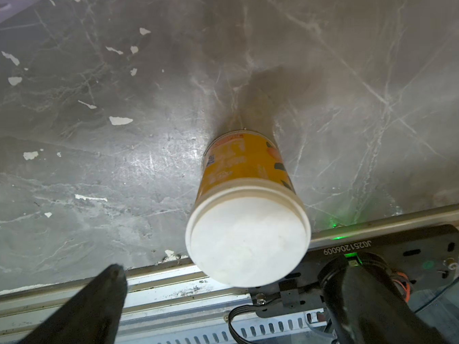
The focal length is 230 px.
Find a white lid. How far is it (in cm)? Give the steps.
Location: (247, 234)
Endpoints: (195, 263), (301, 207)
Size in the image = sqrt((301 - 195)^2 + (263 - 207)^2) = 120 px
Actual size: about 6.5 cm
Depth = focal length * actual size / size in the image = 230 * 6.5 / 120 = 12.5 cm
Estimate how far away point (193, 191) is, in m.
0.199
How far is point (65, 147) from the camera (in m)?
0.180
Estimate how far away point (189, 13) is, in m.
0.146
